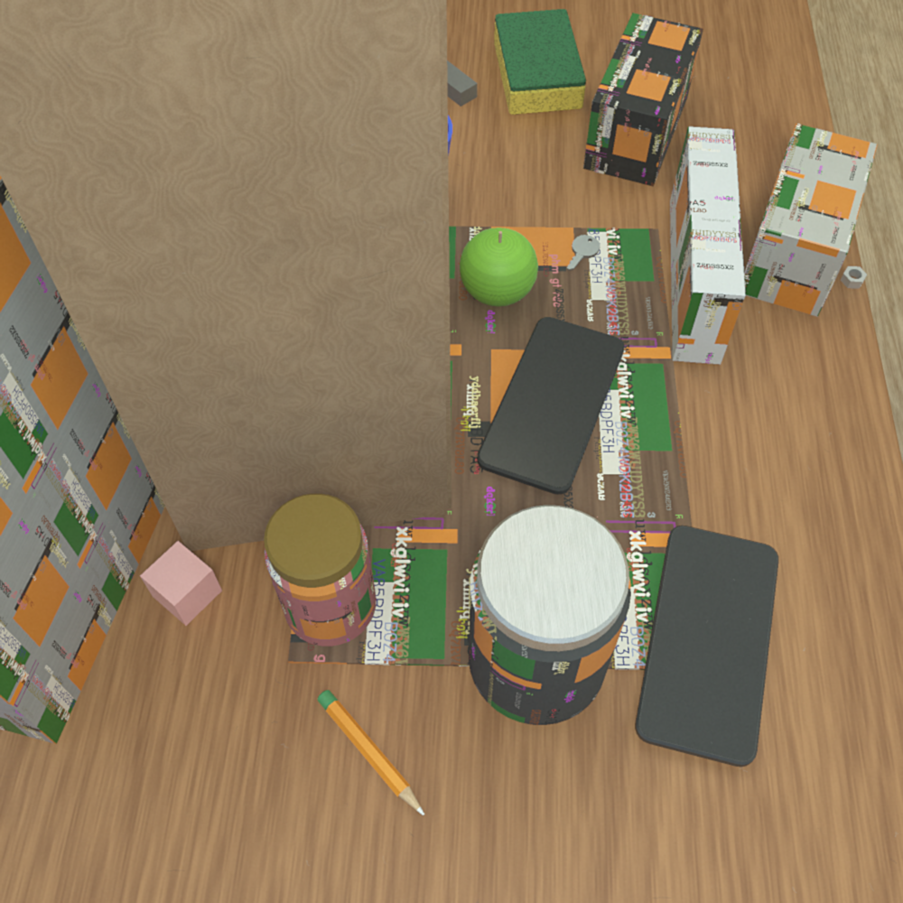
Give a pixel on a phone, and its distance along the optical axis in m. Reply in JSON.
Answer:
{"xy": [709, 646], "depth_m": 0.663}

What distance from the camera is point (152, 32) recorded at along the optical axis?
1.233ft

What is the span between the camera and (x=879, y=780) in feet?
2.063

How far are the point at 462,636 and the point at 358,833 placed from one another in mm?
138

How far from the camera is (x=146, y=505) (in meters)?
0.699

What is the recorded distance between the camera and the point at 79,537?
0.615 metres

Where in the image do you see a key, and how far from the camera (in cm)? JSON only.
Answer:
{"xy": [583, 249], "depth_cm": 84.9}

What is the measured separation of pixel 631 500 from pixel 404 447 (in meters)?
0.182

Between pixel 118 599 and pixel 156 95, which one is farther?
pixel 118 599

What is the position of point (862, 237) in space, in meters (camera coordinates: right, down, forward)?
(0.741, -0.387, 1.865)

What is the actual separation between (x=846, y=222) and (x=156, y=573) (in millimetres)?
554

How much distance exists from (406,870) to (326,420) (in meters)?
0.267

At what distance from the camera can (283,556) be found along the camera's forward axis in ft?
1.941

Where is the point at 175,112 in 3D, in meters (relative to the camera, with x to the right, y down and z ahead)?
(-0.108, -0.133, 0.407)

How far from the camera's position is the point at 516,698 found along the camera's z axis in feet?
1.987

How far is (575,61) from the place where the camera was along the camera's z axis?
93.4cm

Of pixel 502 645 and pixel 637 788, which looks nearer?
pixel 502 645

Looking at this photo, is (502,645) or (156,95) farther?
(502,645)

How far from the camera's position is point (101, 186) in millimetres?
432
